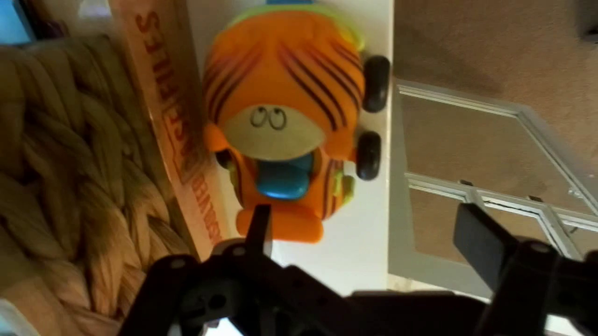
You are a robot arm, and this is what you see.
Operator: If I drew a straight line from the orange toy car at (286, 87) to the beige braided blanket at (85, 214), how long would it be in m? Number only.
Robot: 0.091
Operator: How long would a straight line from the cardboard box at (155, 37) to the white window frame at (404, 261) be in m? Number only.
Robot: 0.381
